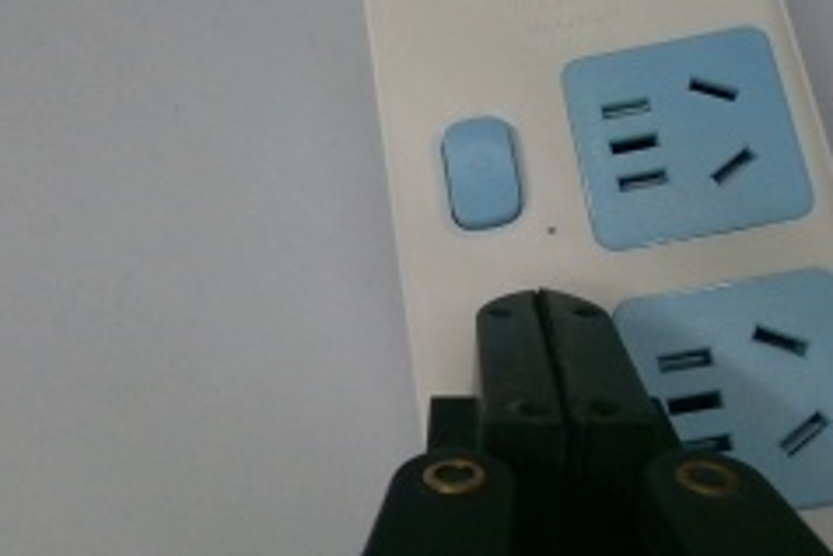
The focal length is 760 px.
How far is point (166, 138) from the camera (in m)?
0.16
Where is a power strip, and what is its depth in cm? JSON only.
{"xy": [610, 166], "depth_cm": 12.1}
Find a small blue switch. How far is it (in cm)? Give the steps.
Pixel: (481, 169)
Opposite edges: (472, 119), (490, 226)
Apparent size = sqrt((490 - 472)^2 + (226 - 119)^2) = 109 px
Real size ≈ 1.8 cm
Depth = focal length * real size / apparent size = 760 * 1.8 / 109 = 12.6 cm
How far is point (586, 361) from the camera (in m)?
0.08
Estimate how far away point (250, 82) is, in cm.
16.5
